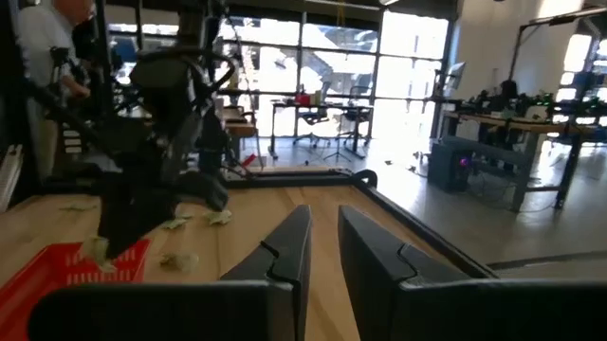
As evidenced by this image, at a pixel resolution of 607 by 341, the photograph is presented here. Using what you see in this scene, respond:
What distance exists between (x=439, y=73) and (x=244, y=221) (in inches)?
165.34

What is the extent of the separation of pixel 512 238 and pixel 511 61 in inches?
103.45

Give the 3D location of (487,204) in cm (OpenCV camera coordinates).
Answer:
(191.4, 35.9, 316.6)

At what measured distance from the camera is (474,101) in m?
3.476

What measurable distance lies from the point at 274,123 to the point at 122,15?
2.164 m

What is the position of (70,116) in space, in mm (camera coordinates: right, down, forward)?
(-471, -107, 623)

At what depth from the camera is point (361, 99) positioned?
4.575 metres

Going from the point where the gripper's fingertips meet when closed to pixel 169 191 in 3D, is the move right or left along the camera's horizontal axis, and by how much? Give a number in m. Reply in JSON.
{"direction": "left", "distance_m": 0.156}

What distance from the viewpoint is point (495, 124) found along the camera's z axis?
2.813 metres

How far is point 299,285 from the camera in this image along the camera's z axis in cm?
6.3

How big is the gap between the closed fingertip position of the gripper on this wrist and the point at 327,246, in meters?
0.412

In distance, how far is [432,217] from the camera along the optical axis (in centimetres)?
279.0

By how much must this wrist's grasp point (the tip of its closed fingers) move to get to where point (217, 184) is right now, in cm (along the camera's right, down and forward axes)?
(-10.7, -0.2, 24.4)

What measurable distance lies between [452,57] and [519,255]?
315.7 cm

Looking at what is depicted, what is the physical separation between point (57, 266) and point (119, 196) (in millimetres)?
125

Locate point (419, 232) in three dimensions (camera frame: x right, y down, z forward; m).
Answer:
(0.212, 0.114, 0.556)

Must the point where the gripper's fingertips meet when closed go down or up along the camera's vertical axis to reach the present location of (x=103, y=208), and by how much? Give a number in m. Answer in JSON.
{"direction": "down", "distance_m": 0.024}

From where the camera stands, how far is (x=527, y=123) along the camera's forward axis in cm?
260.3

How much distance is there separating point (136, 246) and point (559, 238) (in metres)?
3.195

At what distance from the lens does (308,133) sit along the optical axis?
433.7 cm

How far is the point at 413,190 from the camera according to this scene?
134.91 inches

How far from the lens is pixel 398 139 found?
479.9 cm

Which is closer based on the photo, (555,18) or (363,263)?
(363,263)

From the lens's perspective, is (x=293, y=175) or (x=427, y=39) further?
(x=427, y=39)

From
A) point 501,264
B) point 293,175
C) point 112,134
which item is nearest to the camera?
point 112,134

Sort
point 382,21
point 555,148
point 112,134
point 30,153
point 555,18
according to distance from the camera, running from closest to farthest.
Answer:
point 112,134 < point 30,153 < point 555,148 < point 555,18 < point 382,21

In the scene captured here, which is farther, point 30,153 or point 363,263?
point 30,153
